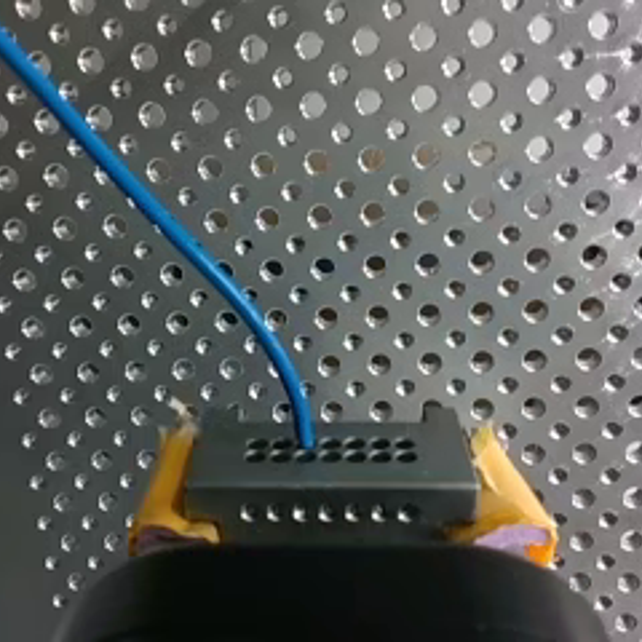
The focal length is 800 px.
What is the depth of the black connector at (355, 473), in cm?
11.2
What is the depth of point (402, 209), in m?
0.300
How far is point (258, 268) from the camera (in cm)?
31.3
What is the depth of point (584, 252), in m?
0.304
